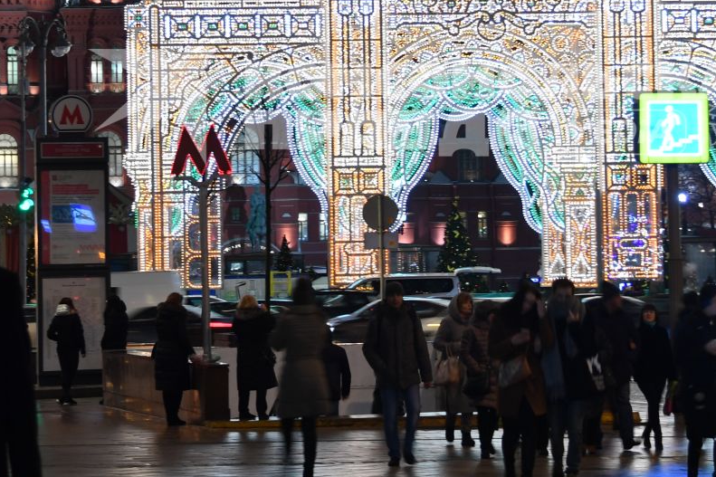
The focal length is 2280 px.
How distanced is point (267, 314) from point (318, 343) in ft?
23.7

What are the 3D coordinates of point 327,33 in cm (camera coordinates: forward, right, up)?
(6165, -84, 557)

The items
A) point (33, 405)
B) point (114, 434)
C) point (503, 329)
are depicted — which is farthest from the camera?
point (114, 434)

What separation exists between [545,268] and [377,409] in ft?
143

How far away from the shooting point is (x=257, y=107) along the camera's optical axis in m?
62.8

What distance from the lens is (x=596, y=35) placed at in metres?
62.6

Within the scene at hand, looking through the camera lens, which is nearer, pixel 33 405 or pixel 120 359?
pixel 33 405

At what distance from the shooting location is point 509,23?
205 ft

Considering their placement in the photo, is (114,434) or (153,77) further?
(153,77)

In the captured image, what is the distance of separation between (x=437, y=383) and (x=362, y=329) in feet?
65.2

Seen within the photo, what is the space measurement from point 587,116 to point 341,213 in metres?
7.45

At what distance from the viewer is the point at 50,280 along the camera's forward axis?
33.5 metres

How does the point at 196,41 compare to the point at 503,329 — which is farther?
the point at 196,41

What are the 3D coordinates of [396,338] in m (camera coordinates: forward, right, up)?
(21.17, 0.35, -0.93)

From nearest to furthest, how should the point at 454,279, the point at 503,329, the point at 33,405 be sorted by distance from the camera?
1. the point at 33,405
2. the point at 503,329
3. the point at 454,279

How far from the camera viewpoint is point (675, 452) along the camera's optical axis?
22286 millimetres

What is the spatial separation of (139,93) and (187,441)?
37081mm

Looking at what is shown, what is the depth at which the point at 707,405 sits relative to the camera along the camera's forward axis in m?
17.0

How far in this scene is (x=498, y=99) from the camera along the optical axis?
2595 inches

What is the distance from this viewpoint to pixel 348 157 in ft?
202

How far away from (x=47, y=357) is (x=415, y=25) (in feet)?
94.8

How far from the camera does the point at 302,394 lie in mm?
18816

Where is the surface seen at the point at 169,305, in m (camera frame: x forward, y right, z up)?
(26.89, -2.21, -0.78)
